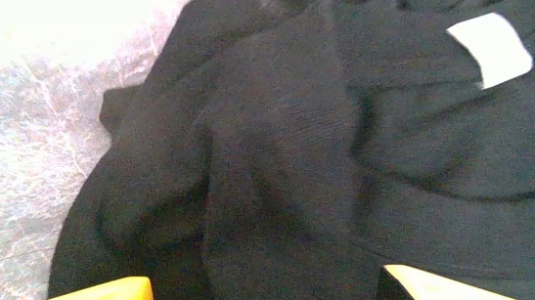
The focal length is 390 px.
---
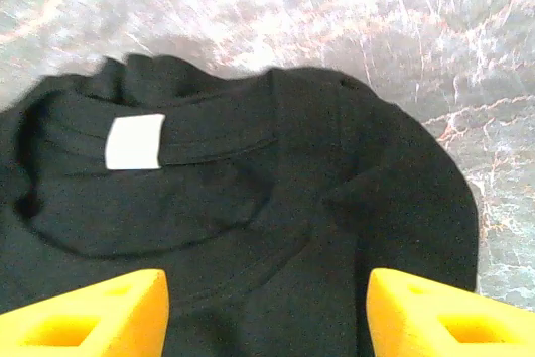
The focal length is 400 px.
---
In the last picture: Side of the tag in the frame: left.
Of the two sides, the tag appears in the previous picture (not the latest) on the right.
